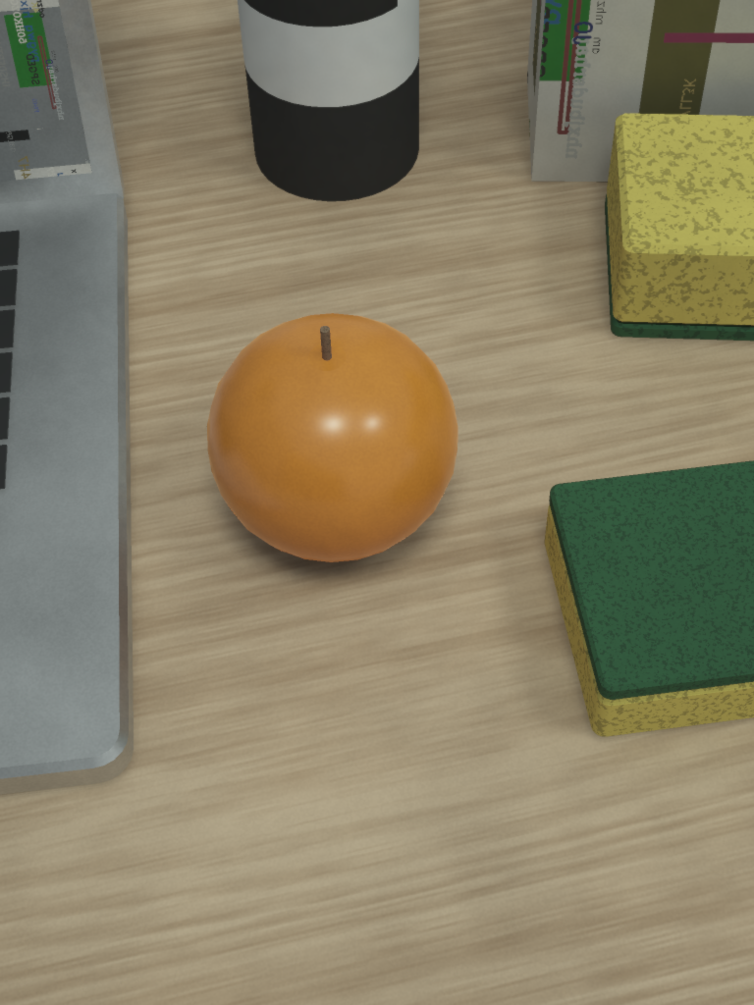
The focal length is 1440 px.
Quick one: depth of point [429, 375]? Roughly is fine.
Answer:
38 cm
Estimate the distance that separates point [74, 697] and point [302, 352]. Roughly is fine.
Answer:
11 cm
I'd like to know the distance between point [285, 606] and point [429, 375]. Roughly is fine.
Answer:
8 cm
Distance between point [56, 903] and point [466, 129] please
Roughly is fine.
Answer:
32 cm
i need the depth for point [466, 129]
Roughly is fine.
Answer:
53 cm
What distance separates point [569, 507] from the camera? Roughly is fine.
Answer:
39 cm
